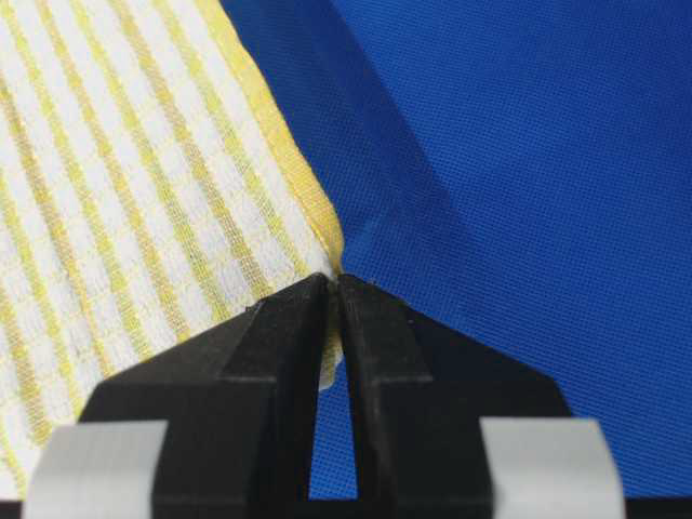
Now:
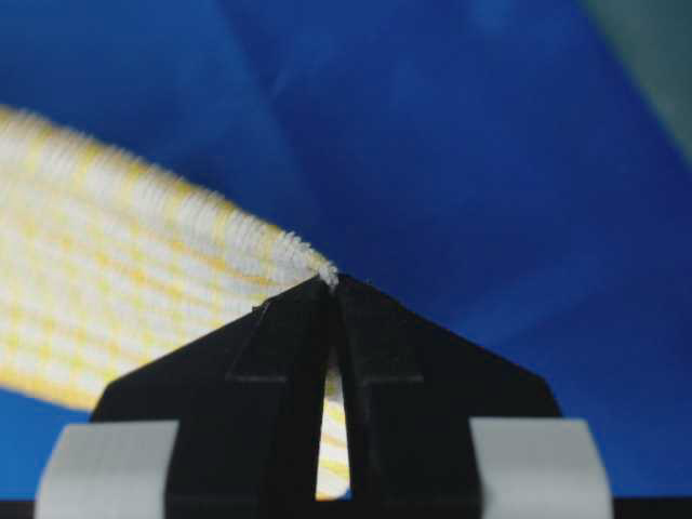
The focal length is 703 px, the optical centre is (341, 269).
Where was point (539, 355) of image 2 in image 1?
[544, 183]
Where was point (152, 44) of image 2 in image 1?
out of view
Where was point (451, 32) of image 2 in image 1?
out of view
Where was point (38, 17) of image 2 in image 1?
out of view
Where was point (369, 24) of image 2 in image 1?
out of view
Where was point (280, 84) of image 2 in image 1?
out of view
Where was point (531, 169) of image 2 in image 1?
out of view
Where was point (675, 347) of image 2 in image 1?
out of view
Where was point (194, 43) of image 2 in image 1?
out of view
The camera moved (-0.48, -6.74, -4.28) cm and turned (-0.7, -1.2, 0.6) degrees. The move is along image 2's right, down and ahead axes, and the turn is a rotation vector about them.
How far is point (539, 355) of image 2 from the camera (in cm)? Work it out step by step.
Match in image 1: (544, 183)
Lens distortion: small
Corrected for the turn = (544, 183) rotated by (0.7, 1.2, -0.6) degrees = (559, 171)
Shift in y = 171 - 355 = -184 px
Pixels from centre = 171 - 269 = -98 px
Depth = (focal length × move down - pixels from centre × move ahead) / shift = (703 × (-6.74) - (-98) × (-4.28)) / (-184) = (-4738.22 - 419.44) / (-184) = -5157.66 / (-184) = 28.0 cm
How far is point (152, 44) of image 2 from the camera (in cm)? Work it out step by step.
Match in image 1: out of view, so can't triangulate
Depth ≈ 32.3 cm
